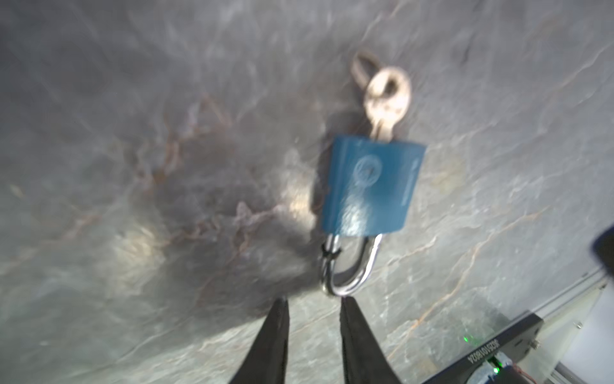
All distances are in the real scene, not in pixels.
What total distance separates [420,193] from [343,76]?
0.222 ft

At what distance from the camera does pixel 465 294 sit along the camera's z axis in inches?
6.60

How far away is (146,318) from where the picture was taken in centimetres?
7.8

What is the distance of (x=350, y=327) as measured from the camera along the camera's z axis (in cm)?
7.4

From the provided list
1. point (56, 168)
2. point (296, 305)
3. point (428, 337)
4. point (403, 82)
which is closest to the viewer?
point (56, 168)

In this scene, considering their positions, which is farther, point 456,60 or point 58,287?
point 456,60

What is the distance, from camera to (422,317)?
15.5 cm

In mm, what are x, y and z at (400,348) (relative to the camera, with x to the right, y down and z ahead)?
(66, 110, 159)

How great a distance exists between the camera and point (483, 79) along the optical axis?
99 mm

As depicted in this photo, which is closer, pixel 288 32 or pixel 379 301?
pixel 288 32

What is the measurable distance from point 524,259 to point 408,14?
0.724 ft

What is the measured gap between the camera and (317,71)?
7.1 cm

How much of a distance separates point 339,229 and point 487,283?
17.3cm

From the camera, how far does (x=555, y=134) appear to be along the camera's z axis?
13.7 centimetres

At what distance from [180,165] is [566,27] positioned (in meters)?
0.185

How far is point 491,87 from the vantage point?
10.2 centimetres

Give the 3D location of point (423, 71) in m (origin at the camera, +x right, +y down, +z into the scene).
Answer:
(0.045, -0.044, 0.086)
